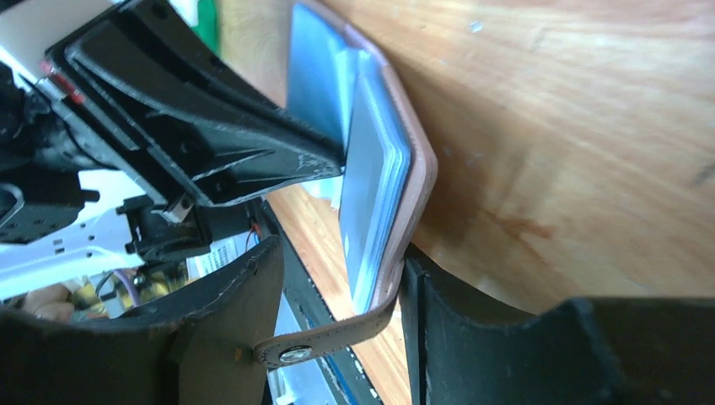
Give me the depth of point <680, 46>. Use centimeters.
Somewhere near 6.4 cm.

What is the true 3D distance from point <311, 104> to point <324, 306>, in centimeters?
roughly 20.3 cm

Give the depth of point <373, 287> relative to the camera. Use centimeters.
About 13.8 cm.

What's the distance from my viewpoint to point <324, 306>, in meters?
0.333 m, roughly.

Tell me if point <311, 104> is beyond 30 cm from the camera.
no

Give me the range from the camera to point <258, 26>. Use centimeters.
About 28.0 cm.

